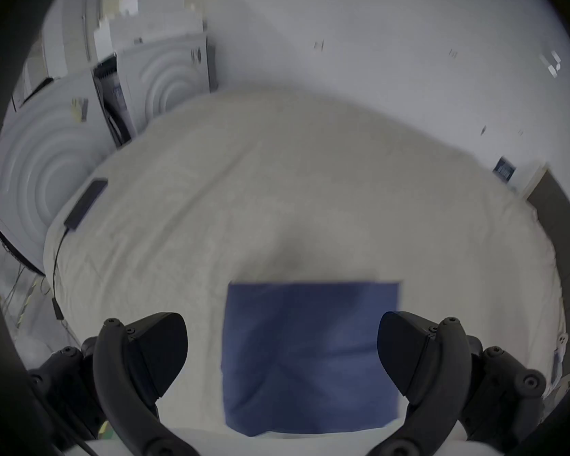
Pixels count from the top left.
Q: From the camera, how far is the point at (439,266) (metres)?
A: 0.299
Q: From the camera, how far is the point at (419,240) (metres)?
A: 0.329
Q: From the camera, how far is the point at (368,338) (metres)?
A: 0.182
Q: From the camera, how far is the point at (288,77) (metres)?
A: 0.826
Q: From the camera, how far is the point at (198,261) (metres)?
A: 0.280
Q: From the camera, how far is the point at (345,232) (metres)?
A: 0.330
